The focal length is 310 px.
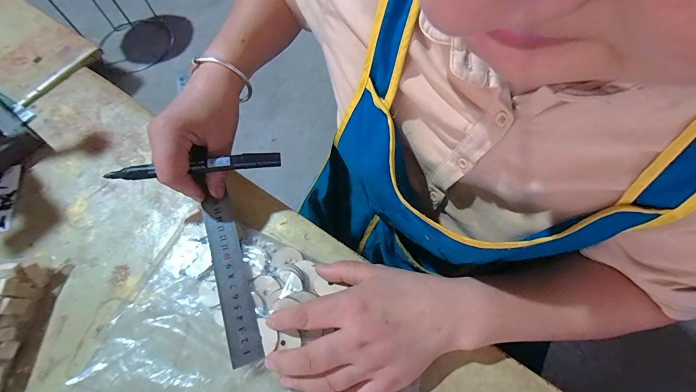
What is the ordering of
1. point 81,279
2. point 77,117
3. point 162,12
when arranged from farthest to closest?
point 162,12 > point 77,117 > point 81,279

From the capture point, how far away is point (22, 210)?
1.163 ft

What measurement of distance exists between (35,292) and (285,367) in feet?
0.88

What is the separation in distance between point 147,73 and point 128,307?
1.49 meters

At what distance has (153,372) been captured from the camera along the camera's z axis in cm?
28.6

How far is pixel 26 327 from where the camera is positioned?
294 millimetres

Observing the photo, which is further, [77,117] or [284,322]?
[77,117]

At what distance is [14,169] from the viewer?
14.66 inches

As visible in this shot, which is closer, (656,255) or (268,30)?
(656,255)

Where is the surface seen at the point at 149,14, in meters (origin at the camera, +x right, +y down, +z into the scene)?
(-1.025, -0.934, 1.598)

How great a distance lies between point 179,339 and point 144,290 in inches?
2.58

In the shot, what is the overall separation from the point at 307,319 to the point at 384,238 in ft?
0.64

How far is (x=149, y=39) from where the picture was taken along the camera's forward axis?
1.54m

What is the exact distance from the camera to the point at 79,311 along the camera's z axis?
1.019 feet

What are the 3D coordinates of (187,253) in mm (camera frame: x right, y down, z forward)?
(-169, 61, 328)

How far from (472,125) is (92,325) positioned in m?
0.39

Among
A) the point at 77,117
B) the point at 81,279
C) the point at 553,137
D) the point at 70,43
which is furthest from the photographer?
the point at 70,43

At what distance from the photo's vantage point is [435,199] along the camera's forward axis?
0.910ft

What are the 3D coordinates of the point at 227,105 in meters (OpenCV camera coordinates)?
(-0.121, -0.091, 0.312)

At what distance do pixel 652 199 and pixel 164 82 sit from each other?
1.72m

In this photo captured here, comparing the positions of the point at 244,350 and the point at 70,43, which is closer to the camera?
the point at 244,350

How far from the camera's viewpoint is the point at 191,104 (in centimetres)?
28.9

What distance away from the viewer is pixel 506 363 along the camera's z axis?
11.26 inches
